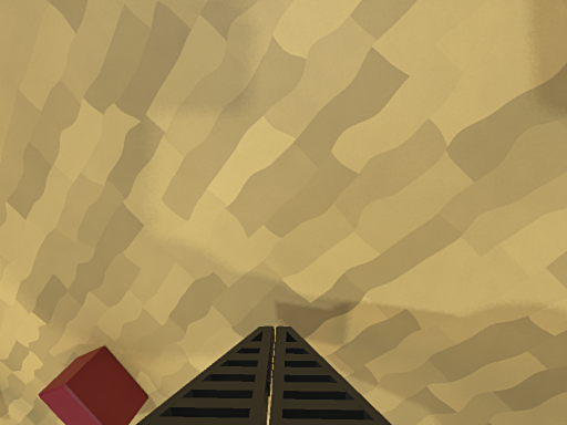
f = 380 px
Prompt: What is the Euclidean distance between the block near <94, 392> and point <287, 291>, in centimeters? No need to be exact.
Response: 12 cm

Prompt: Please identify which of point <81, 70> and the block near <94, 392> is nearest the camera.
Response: point <81, 70>

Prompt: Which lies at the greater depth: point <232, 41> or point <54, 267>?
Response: point <54, 267>

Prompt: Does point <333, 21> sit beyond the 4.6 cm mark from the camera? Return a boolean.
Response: true

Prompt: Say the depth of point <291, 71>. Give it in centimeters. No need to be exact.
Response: 11 cm

